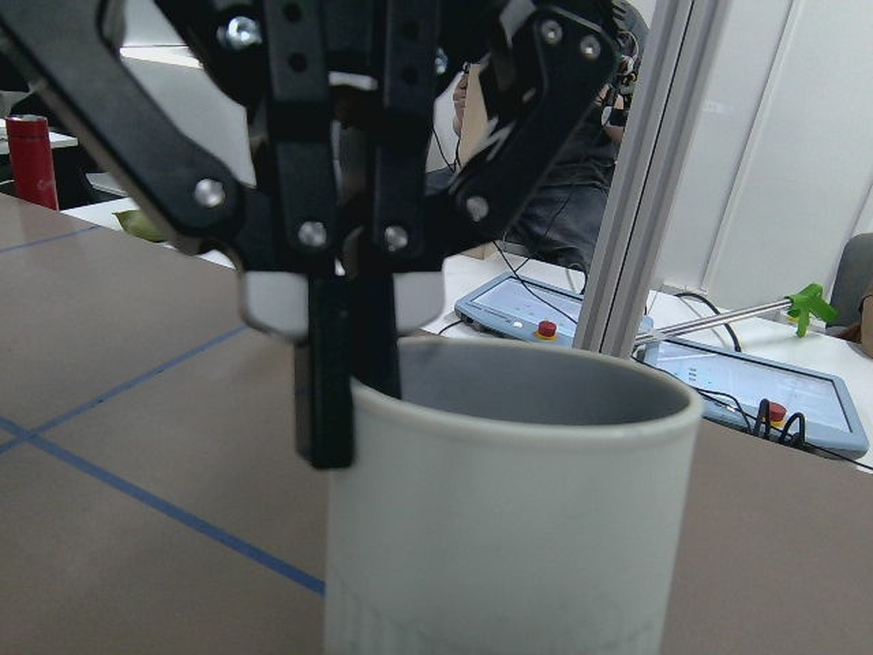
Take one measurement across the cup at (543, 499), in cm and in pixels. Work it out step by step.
Real size ≈ 7.6 cm
Edges: (328, 495), (683, 503)
Size in pixels = √((683 - 328)² + (503 - 495)²) = 355 px
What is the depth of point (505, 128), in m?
0.143
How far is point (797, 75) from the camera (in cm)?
211.4
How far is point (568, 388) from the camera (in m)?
0.178
